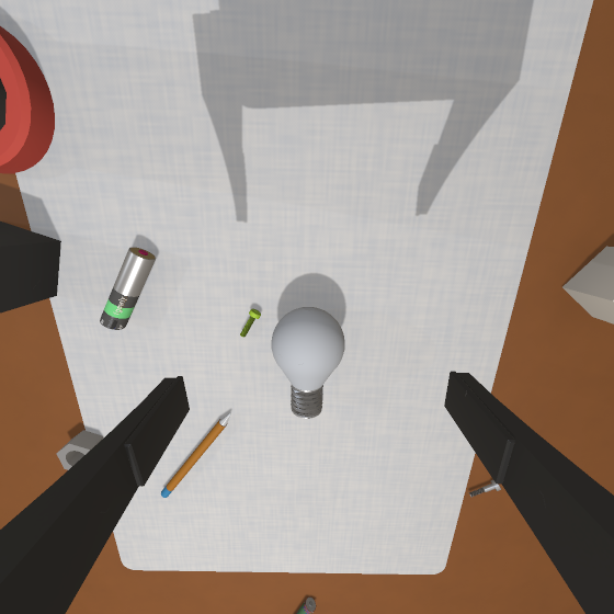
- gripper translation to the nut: 21.2 cm left, 13.2 cm down, 9.5 cm forward
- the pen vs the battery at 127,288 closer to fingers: the battery
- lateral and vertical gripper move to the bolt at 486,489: 17.7 cm right, 19.9 cm down
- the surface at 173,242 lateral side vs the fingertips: left
